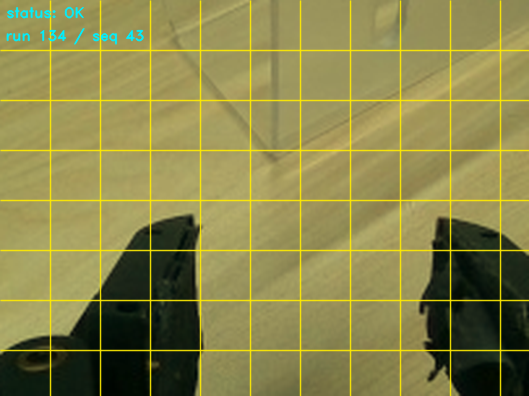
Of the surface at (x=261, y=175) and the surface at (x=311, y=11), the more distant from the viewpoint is the surface at (x=261, y=175).
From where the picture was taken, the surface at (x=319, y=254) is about 0.155 metres away.
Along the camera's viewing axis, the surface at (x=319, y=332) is 0.143 metres out.
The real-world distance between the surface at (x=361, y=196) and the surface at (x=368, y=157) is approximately 0.015 metres.
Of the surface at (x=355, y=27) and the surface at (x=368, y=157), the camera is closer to the surface at (x=355, y=27).
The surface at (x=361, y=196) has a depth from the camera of 0.165 metres.
